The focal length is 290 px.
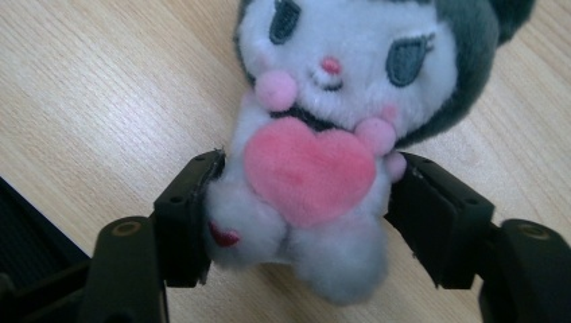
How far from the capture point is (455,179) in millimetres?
79

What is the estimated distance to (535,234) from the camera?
2.46 inches

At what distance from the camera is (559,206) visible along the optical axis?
0.120 meters

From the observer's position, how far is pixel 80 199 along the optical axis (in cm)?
11.4

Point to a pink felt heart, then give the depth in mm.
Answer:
(329, 135), 70 mm

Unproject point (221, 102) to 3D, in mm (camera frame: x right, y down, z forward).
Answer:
(-24, -23, 114)

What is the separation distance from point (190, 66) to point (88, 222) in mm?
74

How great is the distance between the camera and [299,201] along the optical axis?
0.068m

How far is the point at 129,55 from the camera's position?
11.2cm

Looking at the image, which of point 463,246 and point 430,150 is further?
point 430,150

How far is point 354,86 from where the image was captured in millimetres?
70

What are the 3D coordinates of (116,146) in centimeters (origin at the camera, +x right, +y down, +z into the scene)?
(-6.5, -0.6, 11.3)

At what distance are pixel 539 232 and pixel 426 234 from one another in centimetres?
2.4

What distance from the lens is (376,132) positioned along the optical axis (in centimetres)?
7.1

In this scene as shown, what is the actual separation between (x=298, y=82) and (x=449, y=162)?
8.1 cm

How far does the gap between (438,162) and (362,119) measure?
0.063 meters

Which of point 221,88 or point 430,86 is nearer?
point 430,86
